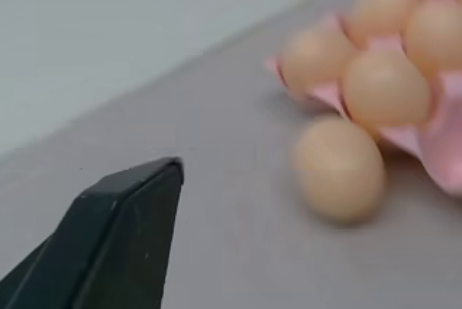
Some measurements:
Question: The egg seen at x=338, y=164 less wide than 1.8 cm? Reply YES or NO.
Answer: NO.

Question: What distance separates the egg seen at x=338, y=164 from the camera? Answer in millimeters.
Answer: 228

